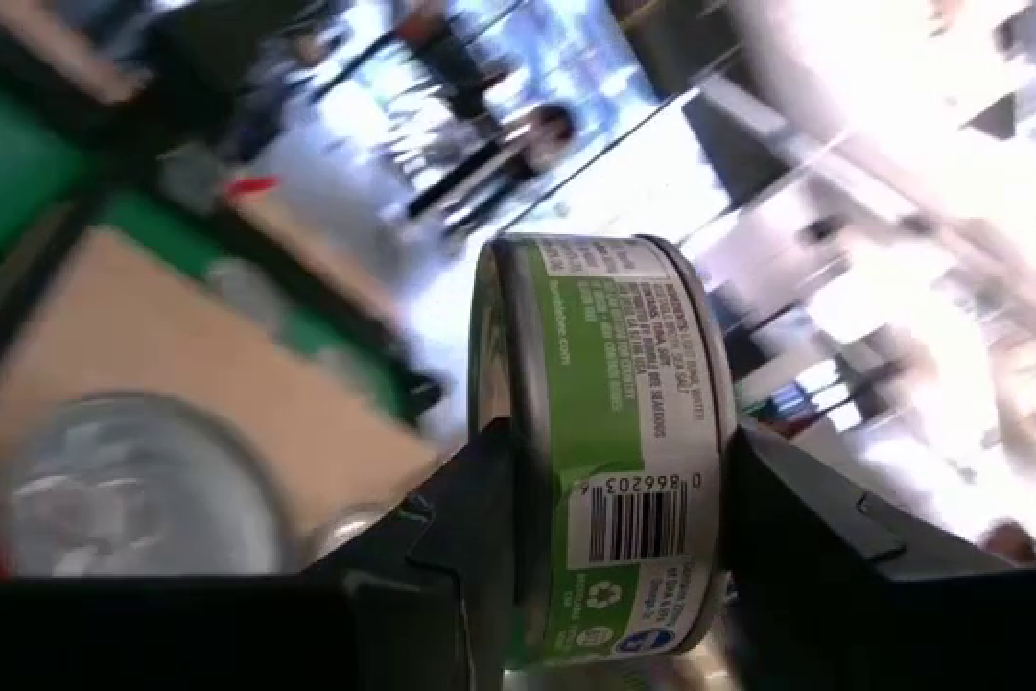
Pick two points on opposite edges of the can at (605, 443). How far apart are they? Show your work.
Real size ~ 3.3 cm
Edge pixels: (514, 452), (732, 433)
Apparent size = sqrt((732 - 514)**2 + (452 - 433)**2) = 219 px
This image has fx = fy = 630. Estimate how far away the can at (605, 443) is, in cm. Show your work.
Depth = focal length * real size / apparent size = 630 * 3.3 / 219 = 9.5 cm
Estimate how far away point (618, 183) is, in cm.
414.5
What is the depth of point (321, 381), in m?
0.345
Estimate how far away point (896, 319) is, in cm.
386.6
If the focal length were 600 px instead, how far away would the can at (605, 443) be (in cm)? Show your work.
Depth = focal length * real size / apparent size = 600 * 3.3 / 219 = 9.0 cm
